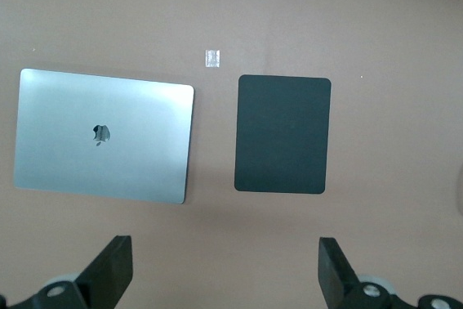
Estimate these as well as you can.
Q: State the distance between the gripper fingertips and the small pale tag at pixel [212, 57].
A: 17.0 inches, roughly.
